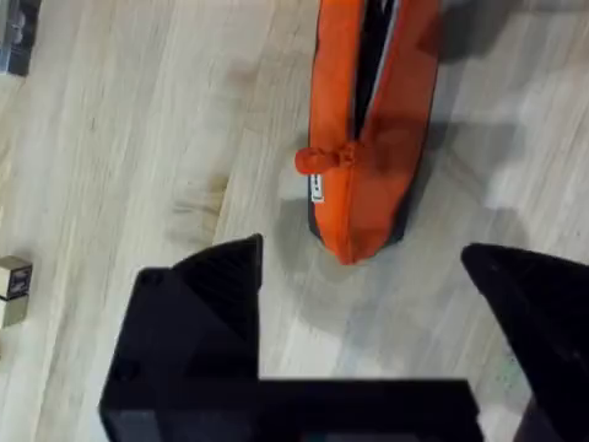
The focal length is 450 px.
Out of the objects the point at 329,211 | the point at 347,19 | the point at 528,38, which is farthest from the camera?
the point at 528,38

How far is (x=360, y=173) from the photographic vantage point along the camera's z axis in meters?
0.281

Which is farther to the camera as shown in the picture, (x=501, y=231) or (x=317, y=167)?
(x=501, y=231)

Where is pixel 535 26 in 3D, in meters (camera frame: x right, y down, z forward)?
(0.176, -0.142, 0.343)

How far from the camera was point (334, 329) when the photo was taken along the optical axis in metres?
0.390

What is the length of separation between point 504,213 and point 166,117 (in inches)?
11.63

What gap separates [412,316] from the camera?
0.376 m

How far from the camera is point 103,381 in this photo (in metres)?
0.439

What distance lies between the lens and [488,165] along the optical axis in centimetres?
35.6

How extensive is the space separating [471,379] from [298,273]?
16.3 centimetres

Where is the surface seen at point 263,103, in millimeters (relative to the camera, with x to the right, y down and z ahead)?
(-27, -101, 384)

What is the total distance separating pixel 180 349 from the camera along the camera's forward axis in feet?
0.402

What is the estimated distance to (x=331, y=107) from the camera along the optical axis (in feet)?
0.939

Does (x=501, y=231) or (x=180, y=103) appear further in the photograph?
(x=180, y=103)

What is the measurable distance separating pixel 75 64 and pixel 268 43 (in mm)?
190

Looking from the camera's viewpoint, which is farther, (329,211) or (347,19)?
(329,211)

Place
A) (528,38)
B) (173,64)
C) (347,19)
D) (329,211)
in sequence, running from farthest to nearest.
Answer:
(173,64)
(528,38)
(329,211)
(347,19)

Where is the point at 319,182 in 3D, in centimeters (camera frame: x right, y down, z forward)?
(1.7, -2.7, 31.7)

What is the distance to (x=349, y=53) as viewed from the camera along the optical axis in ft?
0.894

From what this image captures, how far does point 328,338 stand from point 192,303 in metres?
0.268

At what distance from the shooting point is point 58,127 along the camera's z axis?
16.70 inches

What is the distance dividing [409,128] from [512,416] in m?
0.247

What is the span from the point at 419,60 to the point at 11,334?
47.1cm
